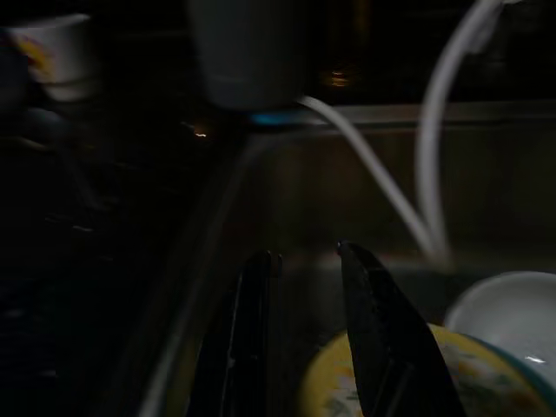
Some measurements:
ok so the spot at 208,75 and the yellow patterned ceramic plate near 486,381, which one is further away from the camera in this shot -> spot at 208,75
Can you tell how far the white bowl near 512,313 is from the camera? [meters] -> 0.340
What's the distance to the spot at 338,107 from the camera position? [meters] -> 0.379
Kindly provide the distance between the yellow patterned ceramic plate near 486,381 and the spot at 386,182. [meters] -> 0.197
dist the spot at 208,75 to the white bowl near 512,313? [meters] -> 0.390
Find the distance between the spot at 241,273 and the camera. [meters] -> 0.091
